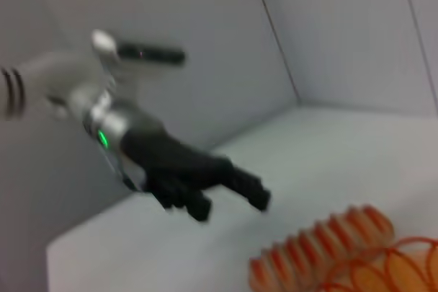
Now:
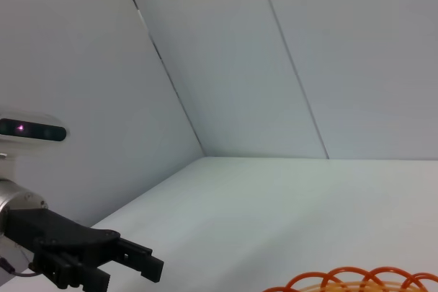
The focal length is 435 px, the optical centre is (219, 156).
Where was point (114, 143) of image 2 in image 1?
[211, 83]
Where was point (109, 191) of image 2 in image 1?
[204, 130]
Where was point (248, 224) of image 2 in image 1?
[345, 177]
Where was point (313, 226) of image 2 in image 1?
[418, 186]
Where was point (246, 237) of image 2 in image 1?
[342, 190]
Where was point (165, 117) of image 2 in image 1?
[262, 59]
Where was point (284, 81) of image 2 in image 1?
[399, 27]
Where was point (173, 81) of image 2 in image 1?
[274, 22]
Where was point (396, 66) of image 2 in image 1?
out of view
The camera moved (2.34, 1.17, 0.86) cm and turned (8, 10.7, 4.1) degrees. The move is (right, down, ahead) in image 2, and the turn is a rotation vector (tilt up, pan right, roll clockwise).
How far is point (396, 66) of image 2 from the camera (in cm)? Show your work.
In image 1: out of view, so can't triangulate
Depth ≈ 51.0 cm
